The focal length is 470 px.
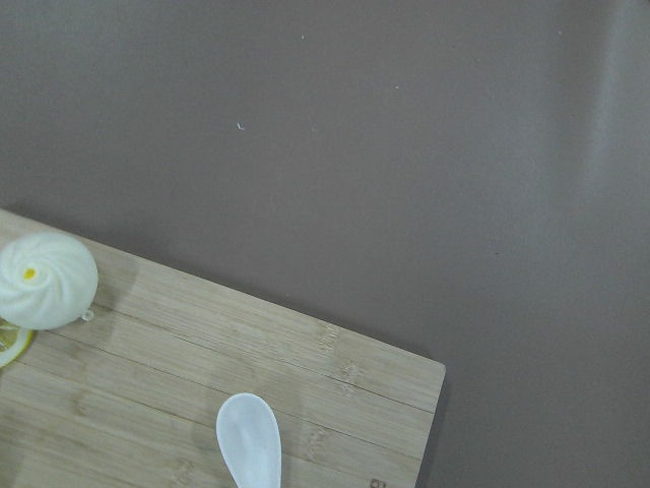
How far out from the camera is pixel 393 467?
309 mm

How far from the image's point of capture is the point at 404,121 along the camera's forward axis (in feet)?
1.243

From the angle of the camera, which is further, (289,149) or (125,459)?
(289,149)

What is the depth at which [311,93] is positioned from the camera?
0.373 meters

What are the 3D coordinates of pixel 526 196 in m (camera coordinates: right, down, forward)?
(0.161, -0.040, 0.380)

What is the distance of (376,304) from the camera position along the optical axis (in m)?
0.344

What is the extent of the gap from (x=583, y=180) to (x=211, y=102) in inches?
12.06

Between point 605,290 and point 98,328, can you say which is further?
point 605,290

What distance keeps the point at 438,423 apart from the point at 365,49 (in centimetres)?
29.5

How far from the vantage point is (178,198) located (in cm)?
34.0

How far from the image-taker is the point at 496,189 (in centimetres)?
37.7

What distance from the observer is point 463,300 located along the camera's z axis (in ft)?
1.160

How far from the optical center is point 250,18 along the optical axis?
380mm

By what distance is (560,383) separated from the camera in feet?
1.147

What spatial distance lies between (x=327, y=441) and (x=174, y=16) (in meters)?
0.336

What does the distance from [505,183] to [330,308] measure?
6.88 inches

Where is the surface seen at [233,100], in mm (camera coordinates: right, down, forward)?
(-71, -112, 362)

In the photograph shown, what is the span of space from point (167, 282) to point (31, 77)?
0.185 metres

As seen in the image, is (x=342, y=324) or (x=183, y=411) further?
(x=342, y=324)

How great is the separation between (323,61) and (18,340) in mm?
293

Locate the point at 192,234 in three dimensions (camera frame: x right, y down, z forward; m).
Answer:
(-0.094, -0.009, 0.336)
